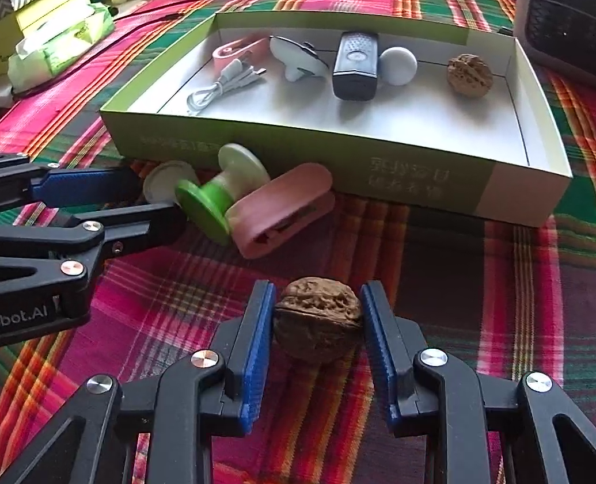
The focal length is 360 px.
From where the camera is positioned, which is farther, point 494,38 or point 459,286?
point 494,38

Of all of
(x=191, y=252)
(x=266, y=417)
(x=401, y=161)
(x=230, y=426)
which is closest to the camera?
(x=230, y=426)

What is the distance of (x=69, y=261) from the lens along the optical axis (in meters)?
0.09

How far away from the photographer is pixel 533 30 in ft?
0.66

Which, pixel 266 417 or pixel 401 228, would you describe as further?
pixel 401 228

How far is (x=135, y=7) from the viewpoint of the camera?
0.43m

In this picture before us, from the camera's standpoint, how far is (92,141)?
21.4 cm

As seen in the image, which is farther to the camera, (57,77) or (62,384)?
(57,77)

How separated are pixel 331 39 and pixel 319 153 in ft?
0.47

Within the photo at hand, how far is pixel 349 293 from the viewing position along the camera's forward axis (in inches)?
4.43

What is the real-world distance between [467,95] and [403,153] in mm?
113

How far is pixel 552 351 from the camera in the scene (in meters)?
0.11

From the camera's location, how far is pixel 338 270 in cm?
14.3

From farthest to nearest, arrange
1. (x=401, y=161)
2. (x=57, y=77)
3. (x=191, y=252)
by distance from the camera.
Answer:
(x=57, y=77) > (x=191, y=252) > (x=401, y=161)

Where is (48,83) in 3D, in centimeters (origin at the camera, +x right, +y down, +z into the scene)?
(-28.6, -16.7, 29.6)

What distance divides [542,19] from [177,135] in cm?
28.1

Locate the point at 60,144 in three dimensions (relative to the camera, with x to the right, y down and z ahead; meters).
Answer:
(-0.183, -0.068, 0.220)

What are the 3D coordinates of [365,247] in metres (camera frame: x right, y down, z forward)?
(0.028, 0.003, 0.147)

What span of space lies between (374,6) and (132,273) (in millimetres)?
341

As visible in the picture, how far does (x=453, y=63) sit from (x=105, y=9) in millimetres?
407

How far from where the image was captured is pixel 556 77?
0.693 ft

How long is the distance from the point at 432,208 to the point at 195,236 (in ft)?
0.36

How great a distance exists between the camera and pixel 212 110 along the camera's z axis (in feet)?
0.69
